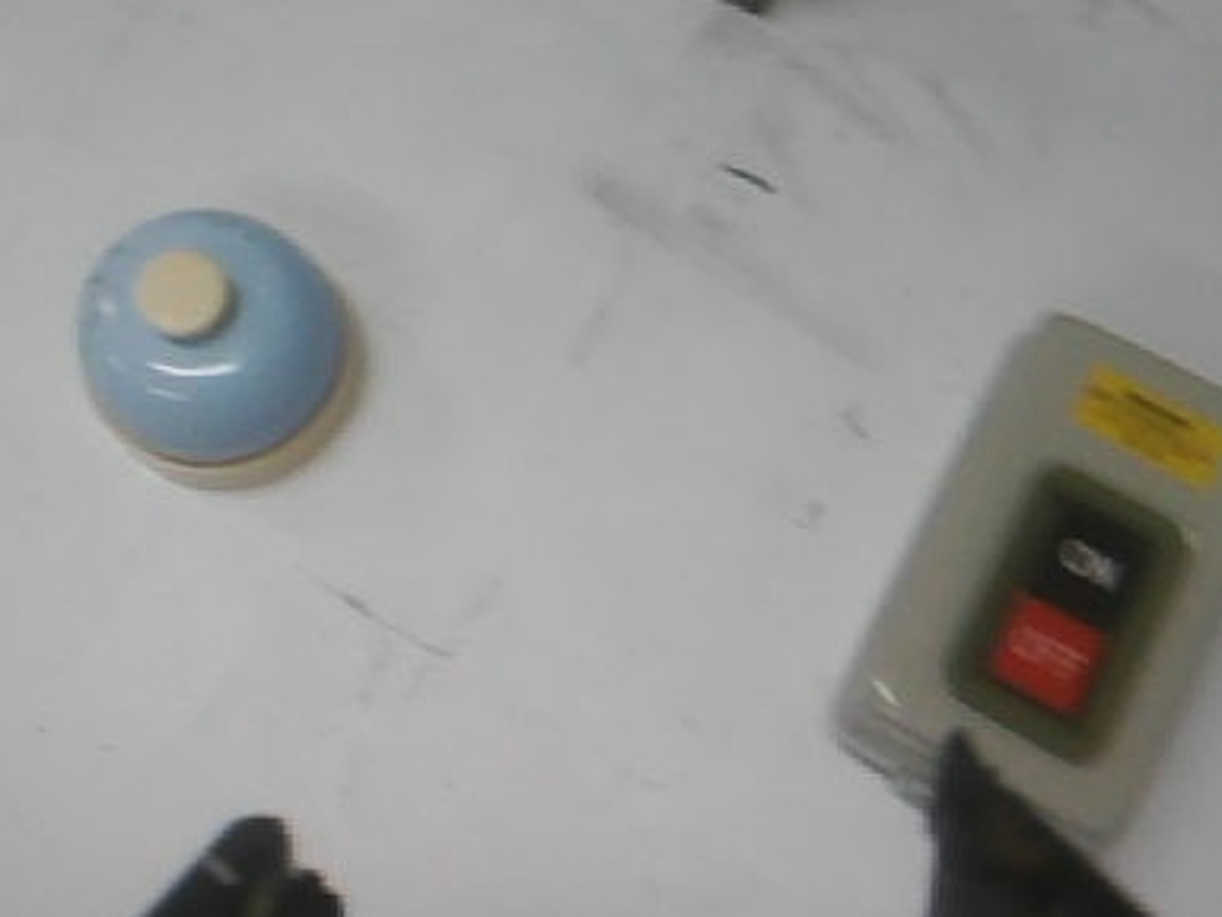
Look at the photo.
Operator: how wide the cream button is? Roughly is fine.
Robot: To grasp the cream button, the gripper must open about 0.02m.
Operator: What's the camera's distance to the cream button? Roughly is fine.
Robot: The range from the camera to the cream button is 0.33m.
